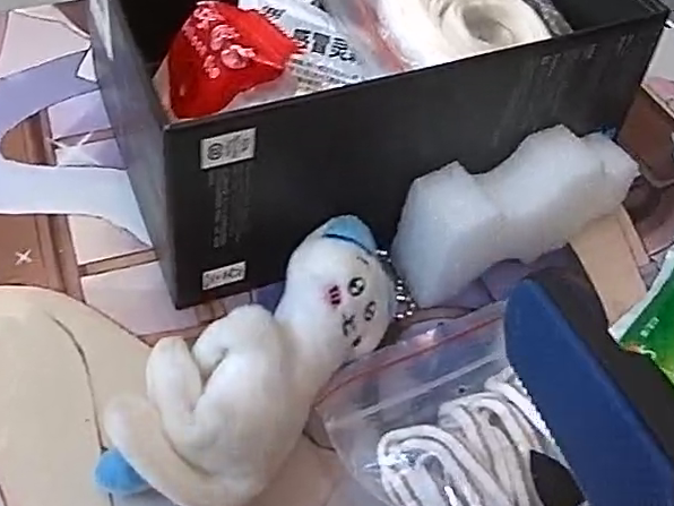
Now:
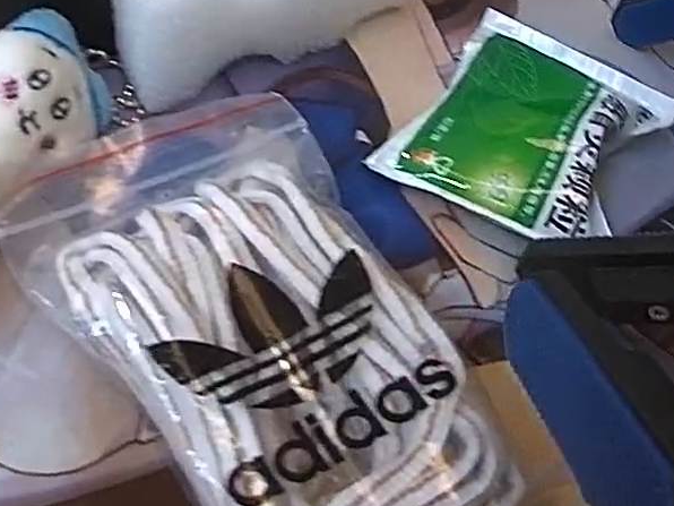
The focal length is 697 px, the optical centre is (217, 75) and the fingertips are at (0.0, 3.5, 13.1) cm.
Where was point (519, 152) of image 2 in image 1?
out of view
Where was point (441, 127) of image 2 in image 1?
[648, 325]
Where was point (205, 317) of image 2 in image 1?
[511, 494]
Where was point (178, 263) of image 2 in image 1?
[488, 450]
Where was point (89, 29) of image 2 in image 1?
[381, 234]
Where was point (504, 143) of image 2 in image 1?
out of view
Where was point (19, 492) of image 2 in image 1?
out of view
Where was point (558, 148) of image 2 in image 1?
out of view
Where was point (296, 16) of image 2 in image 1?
[550, 229]
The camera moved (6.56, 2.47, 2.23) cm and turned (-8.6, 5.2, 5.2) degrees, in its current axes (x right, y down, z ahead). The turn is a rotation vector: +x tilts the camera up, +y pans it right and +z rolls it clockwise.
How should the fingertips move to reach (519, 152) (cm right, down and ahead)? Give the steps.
In image 1: out of view, so can't triangulate
Depth by eye ≈ 16.4 cm
Right of the camera ≈ 7.7 cm
Down from the camera ≈ 1.9 cm
Offset = (right, down, depth) − fingertips = (7.7, 1.9, 16.4) − (0.0, 3.5, 13.1) = (7.7, -1.6, 3.3) cm
If I closed now, would that point be between the fingertips? no
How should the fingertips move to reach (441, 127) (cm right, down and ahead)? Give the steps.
In image 1: (648, 325)
Lens distortion: too large to triangulate
Depth by eye ≈ 17.7 cm
Right of the camera ≈ 5.9 cm
Down from the camera ≈ 1.4 cm
Offset = (right, down, depth) − fingertips = (5.9, 1.4, 17.7) − (0.0, 3.5, 13.1) = (5.9, -2.1, 4.6) cm
If I closed now, would that point be between the fingertips? no
